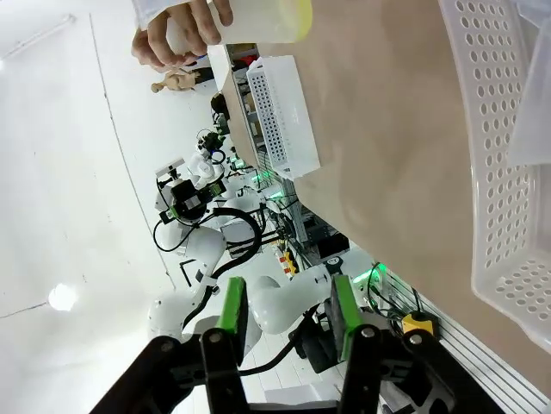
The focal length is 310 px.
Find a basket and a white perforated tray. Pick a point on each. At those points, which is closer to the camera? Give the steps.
Basket: pixel (274, 82), depth ≈ 63.3 cm
White perforated tray: pixel (511, 258), depth ≈ 21.1 cm
Comparison: 21.1 < 63.3
Answer: white perforated tray
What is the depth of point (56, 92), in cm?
364.0
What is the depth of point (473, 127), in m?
0.173
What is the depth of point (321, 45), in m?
0.490
